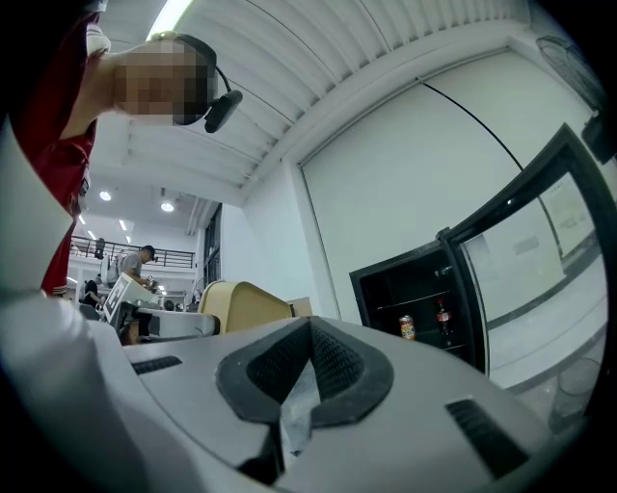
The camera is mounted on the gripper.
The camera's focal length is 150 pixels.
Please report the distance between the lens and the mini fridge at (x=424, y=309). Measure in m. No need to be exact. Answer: About 0.56 m.
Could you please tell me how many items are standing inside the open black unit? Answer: Two items
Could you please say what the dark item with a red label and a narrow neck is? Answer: A bottle
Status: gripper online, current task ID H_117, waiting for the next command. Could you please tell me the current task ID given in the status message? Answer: The current task ID is H_117.
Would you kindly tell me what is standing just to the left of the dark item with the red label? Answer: A can
